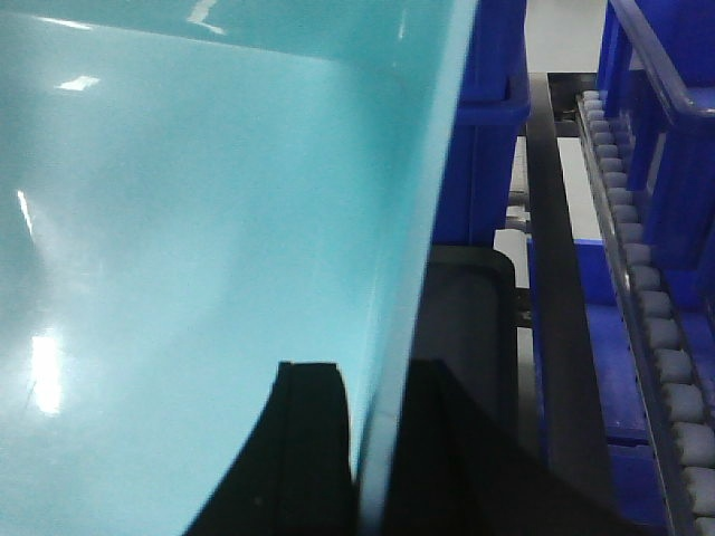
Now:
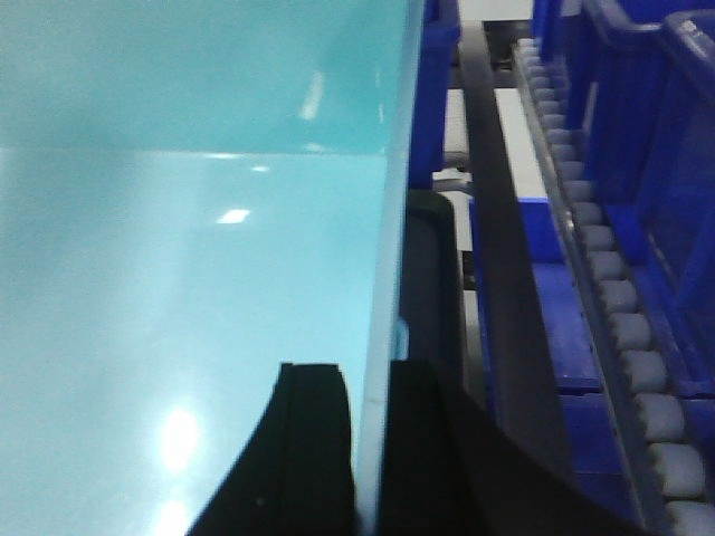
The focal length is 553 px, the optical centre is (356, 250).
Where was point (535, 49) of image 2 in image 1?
[600, 103]
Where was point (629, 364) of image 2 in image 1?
[680, 434]
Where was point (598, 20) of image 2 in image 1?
[663, 101]
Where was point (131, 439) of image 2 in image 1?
hidden
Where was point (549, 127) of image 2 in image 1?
[610, 186]
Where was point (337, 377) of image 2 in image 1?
on the gripper
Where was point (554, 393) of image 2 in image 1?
[606, 460]
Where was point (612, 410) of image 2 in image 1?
[661, 477]
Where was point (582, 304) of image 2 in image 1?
[637, 368]
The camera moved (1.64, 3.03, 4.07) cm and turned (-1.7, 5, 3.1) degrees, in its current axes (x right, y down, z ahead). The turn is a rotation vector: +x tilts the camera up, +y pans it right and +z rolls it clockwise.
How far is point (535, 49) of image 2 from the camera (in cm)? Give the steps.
In image 1: (600, 103)
Lens distortion: small
Without the rotation = (600, 103) rotated by (1.7, -5, -3.1) degrees = (538, 79)
Shift in y = 79 - 49 = 30 px
Pixels from centre = 79 - 250 = -171 px
Depth = (focal length * move down - pixels from centre * move ahead) / shift = (553 * 3.03 - (-171) * 4.07) / 30 = (1675.59 - (-695.97)) / 30 = 2371.56 / 30 = 79.1 cm
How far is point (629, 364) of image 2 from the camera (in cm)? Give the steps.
In image 1: (680, 434)
Lens distortion: small
Without the rotation = (680, 434) rotated by (1.7, -5, -3.1) degrees = (624, 393)
Shift in y = 393 - 364 = 29 px
Pixels from centre = 393 - 250 = 143 px
Depth = (focal length * move down - pixels from centre * move ahead) / shift = (553 * 3.03 - 143 * 4.07) / 29 = (1675.59 - 582.01) / 29 = 1093.58 / 29 = 37.7 cm
